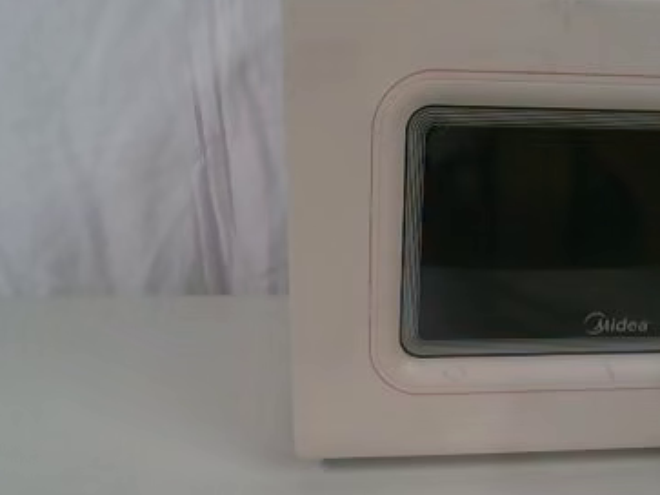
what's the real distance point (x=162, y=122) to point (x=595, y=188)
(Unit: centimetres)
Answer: ~43.7 centimetres
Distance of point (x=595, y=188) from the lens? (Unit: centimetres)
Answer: ~33.0 centimetres
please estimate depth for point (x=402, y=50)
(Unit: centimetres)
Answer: ~30.4 centimetres
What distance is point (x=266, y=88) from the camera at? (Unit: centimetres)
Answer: ~65.4 centimetres
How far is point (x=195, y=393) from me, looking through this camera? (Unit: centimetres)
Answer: ~47.6 centimetres
